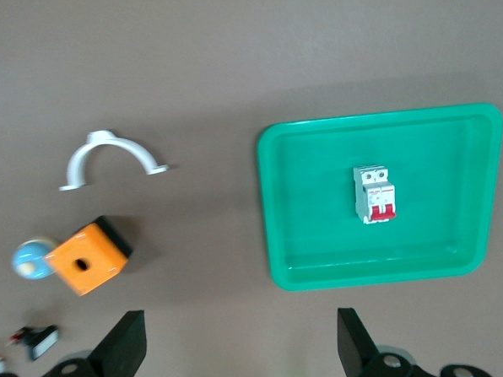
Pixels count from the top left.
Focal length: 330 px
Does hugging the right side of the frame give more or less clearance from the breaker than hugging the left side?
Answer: Less.
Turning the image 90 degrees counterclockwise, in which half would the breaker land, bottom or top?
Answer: Top.
